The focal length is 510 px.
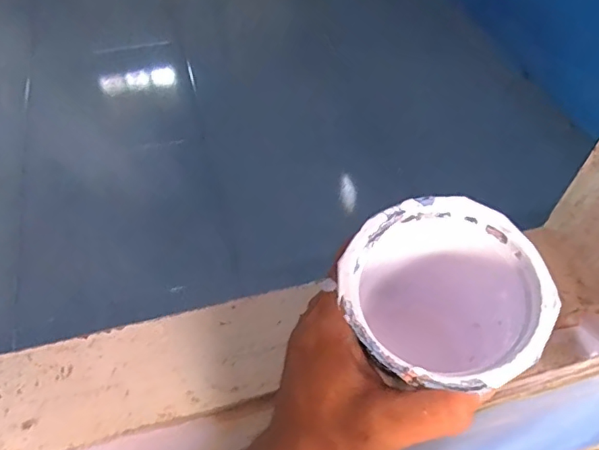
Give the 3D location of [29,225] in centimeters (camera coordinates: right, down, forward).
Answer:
(-62.0, 0.2, 117.3)

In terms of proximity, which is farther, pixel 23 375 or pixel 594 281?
pixel 594 281

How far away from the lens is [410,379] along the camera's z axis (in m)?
0.207

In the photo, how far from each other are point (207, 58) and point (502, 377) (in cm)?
172.2

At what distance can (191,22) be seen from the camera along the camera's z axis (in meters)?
1.777

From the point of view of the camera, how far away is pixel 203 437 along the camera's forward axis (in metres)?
0.308

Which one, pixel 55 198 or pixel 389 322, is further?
pixel 55 198

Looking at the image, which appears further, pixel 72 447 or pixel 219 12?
pixel 219 12

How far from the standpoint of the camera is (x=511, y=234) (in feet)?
0.789

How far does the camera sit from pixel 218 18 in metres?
1.800

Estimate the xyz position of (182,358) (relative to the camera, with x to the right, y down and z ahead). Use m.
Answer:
(-0.076, 0.087, 0.331)

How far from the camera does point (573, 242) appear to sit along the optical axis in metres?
0.369

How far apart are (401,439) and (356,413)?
0.075 ft

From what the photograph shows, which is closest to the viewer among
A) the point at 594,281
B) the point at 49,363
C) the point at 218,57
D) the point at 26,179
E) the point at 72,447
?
the point at 72,447

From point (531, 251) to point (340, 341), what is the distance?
0.100m

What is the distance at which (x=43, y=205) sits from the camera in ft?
3.821

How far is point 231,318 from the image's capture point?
0.349 metres

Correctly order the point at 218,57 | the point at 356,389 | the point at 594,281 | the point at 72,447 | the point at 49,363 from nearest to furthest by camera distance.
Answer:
the point at 356,389 < the point at 72,447 < the point at 49,363 < the point at 594,281 < the point at 218,57

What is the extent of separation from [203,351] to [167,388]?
32 millimetres

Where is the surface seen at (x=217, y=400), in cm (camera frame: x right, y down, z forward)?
(-5.1, 10.8, 31.6)

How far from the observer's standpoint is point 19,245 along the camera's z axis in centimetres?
118.7

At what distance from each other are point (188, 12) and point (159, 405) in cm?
171.9

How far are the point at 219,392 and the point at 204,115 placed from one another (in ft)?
5.175
